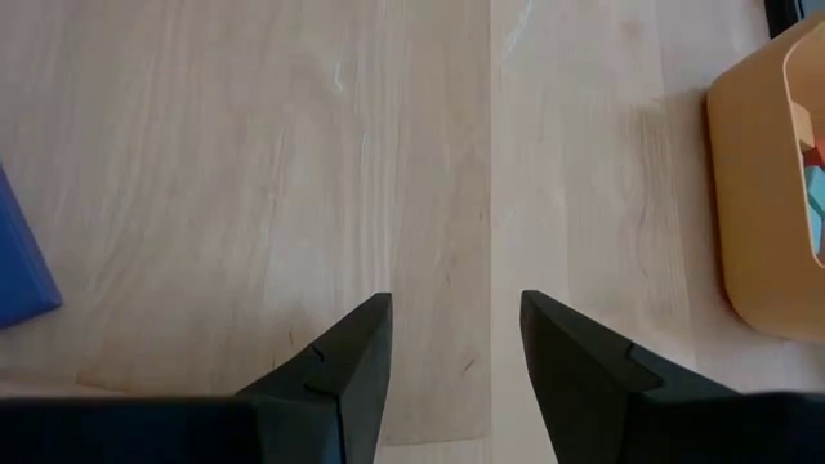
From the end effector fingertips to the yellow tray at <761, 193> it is 23.7 cm.
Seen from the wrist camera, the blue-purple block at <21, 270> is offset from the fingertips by 11.2 cm to the left.
